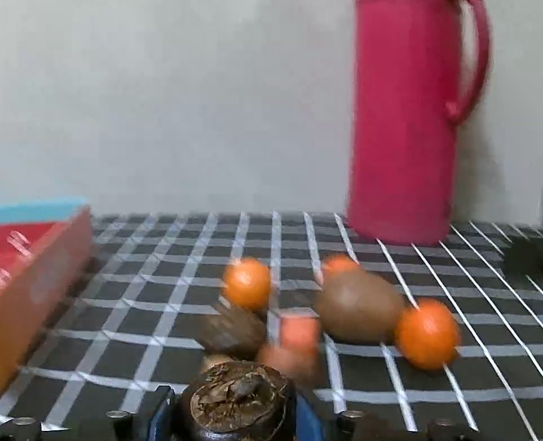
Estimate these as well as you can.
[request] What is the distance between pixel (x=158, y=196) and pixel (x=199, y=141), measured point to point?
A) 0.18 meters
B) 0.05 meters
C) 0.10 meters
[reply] C)
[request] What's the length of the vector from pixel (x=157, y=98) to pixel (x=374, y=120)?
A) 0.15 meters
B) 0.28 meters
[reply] B)
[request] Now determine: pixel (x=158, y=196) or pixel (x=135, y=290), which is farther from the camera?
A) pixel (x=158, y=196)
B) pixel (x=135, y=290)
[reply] A)
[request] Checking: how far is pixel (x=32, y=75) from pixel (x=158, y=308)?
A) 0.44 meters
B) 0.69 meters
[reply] A)
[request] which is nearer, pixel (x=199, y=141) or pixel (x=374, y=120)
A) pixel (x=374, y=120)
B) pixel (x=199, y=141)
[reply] A)
